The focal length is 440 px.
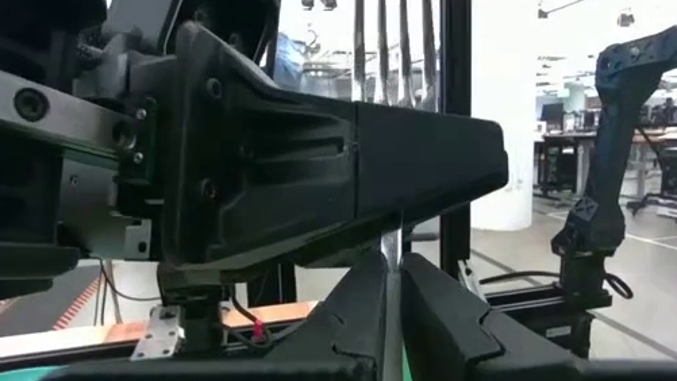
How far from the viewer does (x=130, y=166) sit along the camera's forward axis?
0.367 ft

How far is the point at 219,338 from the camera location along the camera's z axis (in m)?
0.587

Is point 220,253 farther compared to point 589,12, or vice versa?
point 589,12

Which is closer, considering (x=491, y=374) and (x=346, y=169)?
(x=491, y=374)

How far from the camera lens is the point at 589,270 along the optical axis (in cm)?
70.0

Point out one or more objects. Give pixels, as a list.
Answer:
- silver fork (379,27)

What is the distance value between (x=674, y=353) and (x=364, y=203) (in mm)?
2745

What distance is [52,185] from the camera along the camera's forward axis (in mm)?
101

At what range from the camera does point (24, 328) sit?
7.846 feet

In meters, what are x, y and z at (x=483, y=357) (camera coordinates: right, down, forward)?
(0.019, 0.022, 0.057)

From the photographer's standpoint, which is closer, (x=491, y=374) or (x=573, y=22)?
(x=491, y=374)

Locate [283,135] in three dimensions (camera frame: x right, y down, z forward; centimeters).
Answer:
(-1.4, -1.4, 11.3)

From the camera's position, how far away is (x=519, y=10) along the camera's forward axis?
386.1 centimetres

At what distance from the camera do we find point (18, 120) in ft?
0.301

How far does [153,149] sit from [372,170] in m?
0.055

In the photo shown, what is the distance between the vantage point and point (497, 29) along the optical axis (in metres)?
3.859

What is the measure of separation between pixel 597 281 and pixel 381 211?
2.452ft

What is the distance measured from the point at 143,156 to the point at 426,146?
70 mm
